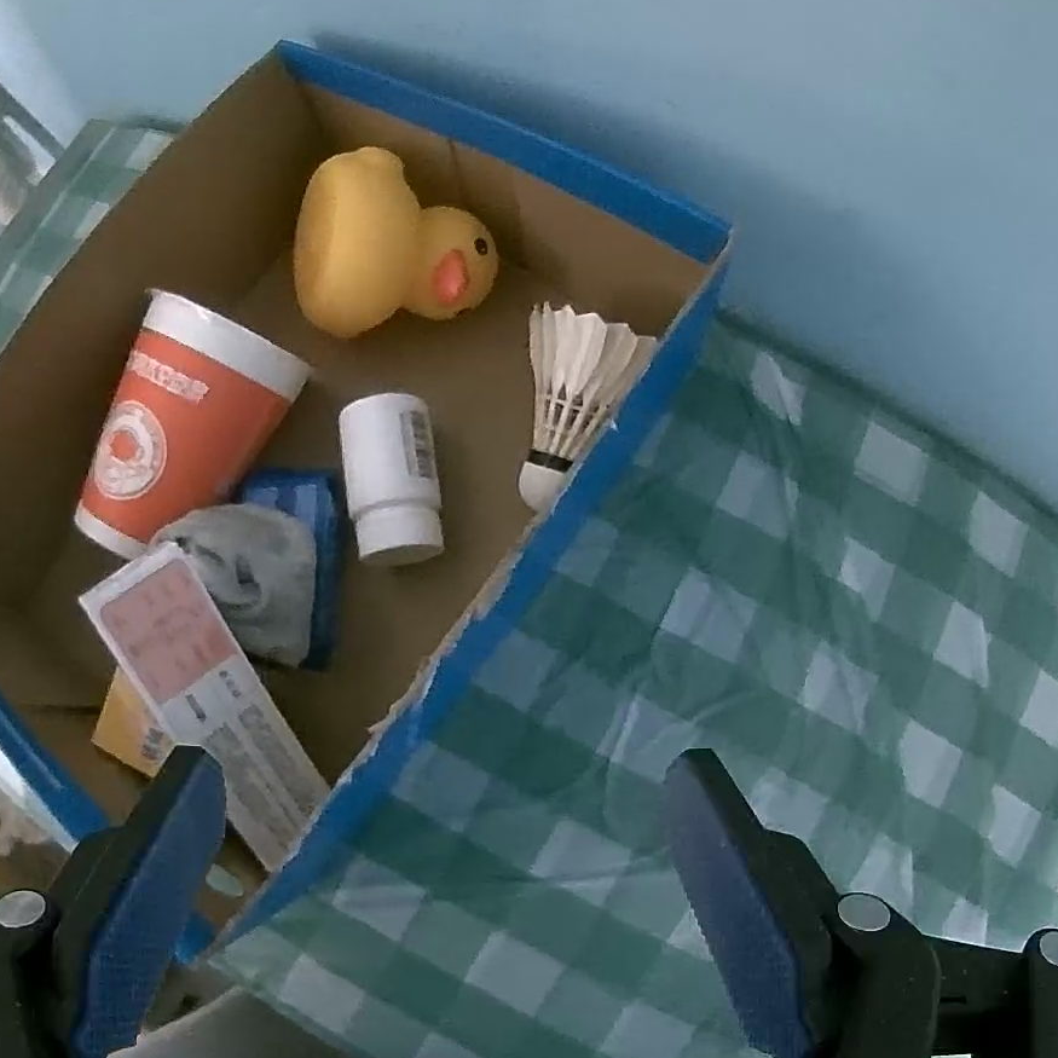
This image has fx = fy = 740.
Does the width of the white bottle fall short of 2 centimetres?
Options: Yes | No
No
To put the white bottle where the orange cup is, should it go right or left in the photo?
Options: right | left
left
